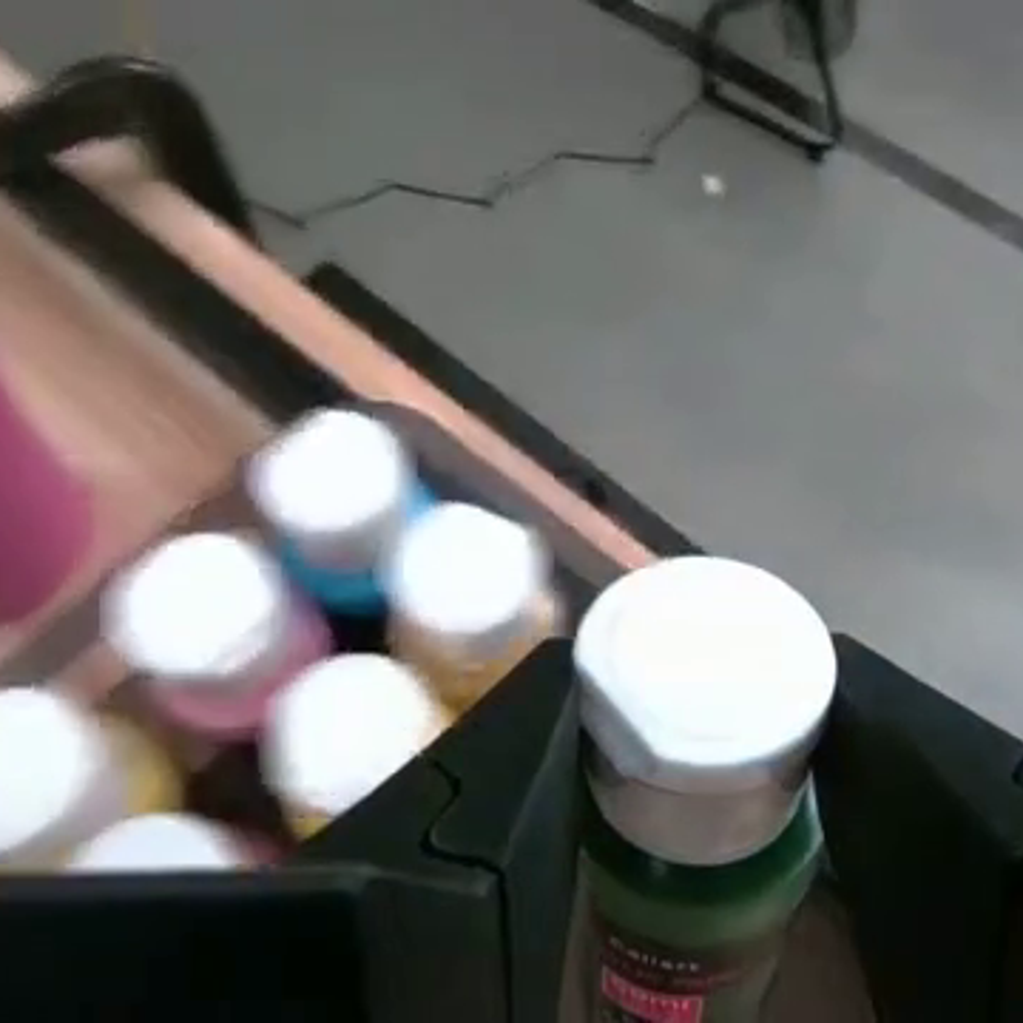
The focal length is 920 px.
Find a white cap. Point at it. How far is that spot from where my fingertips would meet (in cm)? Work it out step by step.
Where the fingertips would meet: pixel (709, 672), depth ≈ 10.9 cm
White cap: pixel (356, 714), depth ≈ 15.3 cm
Forward = object depth − fingertip depth = 15.3 − 10.9 = 4.4 cm
Right of the fingertips ≈ -5.4 cm
Down from the fingertips ≈ 1.5 cm
Straight-line distance = √(forward² + right² + down²) = √(4.4² + (-5.4)² + 1.5²) = 7.1 cm
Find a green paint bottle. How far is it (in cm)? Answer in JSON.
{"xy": [703, 643], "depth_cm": 9.6}
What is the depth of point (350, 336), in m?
0.310
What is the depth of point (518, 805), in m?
0.066
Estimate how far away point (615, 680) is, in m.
0.092
